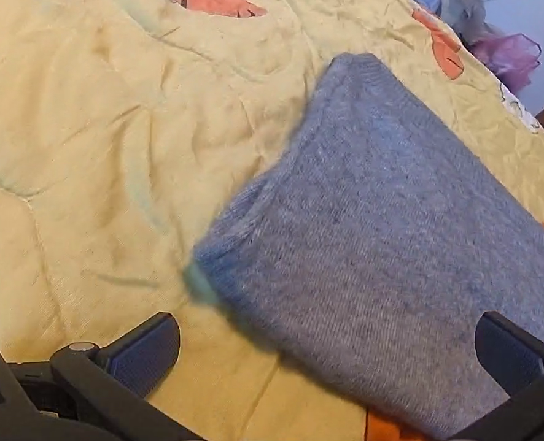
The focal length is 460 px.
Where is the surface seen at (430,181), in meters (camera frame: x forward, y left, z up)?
(0.307, -0.110, 0.027)

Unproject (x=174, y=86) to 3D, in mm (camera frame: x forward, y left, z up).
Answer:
(218, 49, 65)

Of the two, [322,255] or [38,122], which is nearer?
[38,122]

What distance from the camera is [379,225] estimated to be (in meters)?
0.244

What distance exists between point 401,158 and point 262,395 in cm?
19.7

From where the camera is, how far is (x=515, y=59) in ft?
5.809

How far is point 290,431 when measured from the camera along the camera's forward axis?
154mm

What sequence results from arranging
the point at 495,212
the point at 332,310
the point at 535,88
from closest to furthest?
1. the point at 332,310
2. the point at 495,212
3. the point at 535,88

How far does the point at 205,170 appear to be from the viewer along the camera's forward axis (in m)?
0.200

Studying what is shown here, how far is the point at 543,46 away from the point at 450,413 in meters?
2.382

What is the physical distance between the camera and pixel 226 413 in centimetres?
14.6

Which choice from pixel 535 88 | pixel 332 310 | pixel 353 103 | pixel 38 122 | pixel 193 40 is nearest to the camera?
pixel 38 122

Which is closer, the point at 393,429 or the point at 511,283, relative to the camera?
the point at 393,429

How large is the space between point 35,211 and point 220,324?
0.253 feet

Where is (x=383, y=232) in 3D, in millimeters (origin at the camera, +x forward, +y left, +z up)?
(242, -60, -7)

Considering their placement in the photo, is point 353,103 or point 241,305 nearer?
point 241,305

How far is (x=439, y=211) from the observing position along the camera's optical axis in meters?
0.291

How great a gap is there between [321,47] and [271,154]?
15.4 cm

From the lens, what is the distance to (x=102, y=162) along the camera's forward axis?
0.558 feet

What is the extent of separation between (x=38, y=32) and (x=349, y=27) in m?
0.292

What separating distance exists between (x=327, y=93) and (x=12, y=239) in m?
0.206

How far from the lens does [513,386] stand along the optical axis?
0.105m

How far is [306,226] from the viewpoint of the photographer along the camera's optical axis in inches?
8.30
